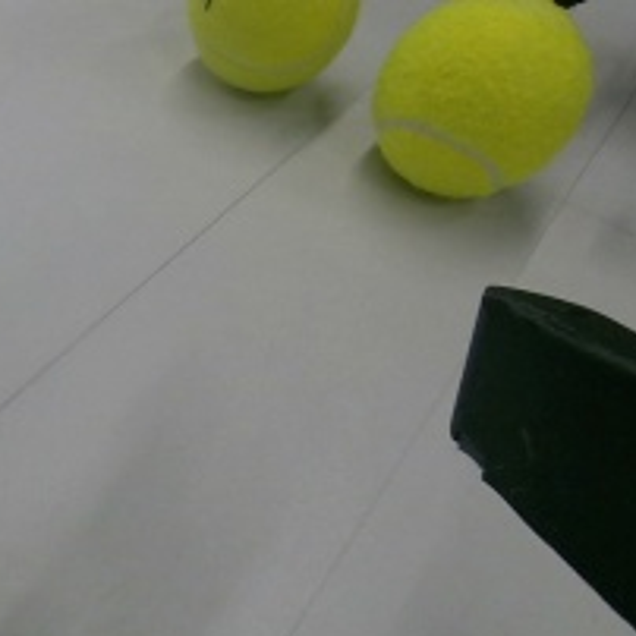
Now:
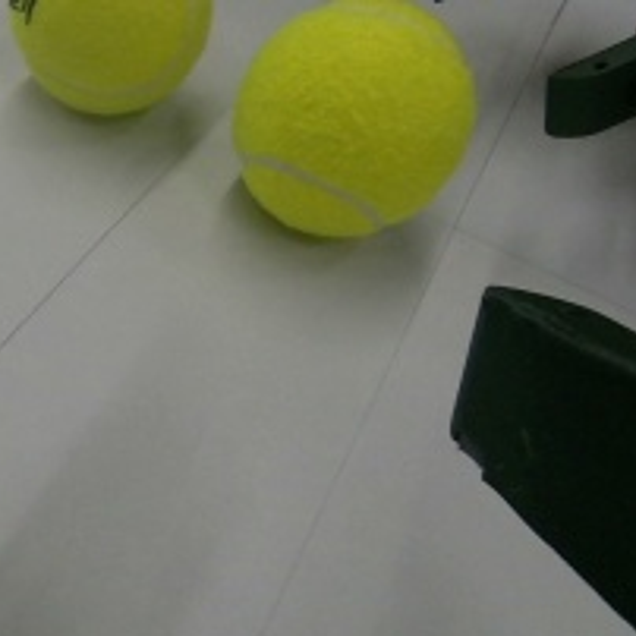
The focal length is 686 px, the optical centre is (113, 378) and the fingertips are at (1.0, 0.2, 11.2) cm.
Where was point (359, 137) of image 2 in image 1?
[489, 100]
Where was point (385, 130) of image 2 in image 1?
[512, 95]
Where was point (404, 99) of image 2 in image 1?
[531, 69]
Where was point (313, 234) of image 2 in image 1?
[437, 194]
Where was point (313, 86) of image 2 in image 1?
[451, 59]
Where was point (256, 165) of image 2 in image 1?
[394, 127]
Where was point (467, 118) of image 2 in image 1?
[585, 90]
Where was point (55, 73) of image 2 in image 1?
[222, 51]
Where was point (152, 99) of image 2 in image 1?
[302, 77]
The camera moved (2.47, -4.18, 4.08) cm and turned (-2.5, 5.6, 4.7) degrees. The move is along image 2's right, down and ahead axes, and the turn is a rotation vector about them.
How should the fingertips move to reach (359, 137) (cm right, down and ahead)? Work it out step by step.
Match in image 1: (489, 100)
Lens distortion: small
Corrected for the turn = (489, 100) rotated by (2.5, -5.6, -4.7) degrees = (388, 52)
Disparity in y = 52 - 137 = -85 px
Pixels from centre = 52 - 378 = -326 px
Depth = (focal length · move down - pixels from centre · move ahead) / disparity = (686 · (-4.18) - (-326) · 4.08) / (-85) = (-2867.48 - (-1330.08)) / (-85) = -1537.4 / (-85) = 18.1 cm
Right of the camera = (x - centre x) · depth / focal length = (359 - 113) · 18.1 / 686 = 6.5 cm
Down from the camera = (y - centre y) · depth / focal length = (137 - 378) · 18.1 / 686 = -6.4 cm
Offset = (right, down, depth) - fingertips = (6.5, -6.4, 18.1) - (1.0, 0.2, 11.2) = (5.5, -6.6, 6.9) cm
Between the fingers? no
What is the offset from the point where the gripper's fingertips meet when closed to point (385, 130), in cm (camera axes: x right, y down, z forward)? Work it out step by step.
Match in image 1: (512, 95)
Lens distortion: small
Corrected for the turn = (512, 95) rotated by (2.5, -5.6, -4.7) degrees = (409, 46)
Disparity in y = 46 - 130 = -84 px
Pixels from centre = 46 - 378 = -332 px
Depth = (focal length · move down - pixels from centre · move ahead) / disparity = (686 · (-4.18) - (-332) · 4.08) / (-84) = (-2867.48 - (-1354.56)) / (-84) = -1512.92 / (-84) = 18.0 cm
Right of the camera = (x - centre x) · depth / focal length = (385 - 113) · 18.0 / 686 = 7.1 cm
Down from the camera = (y - centre y) · depth / focal length = (130 - 378) · 18.0 / 686 = -6.5 cm
Offset = (right, down, depth) - fingertips = (7.1, -6.5, 18.0) - (1.0, 0.2, 11.2) = (6.1, -6.7, 6.8) cm
Between the fingers? no
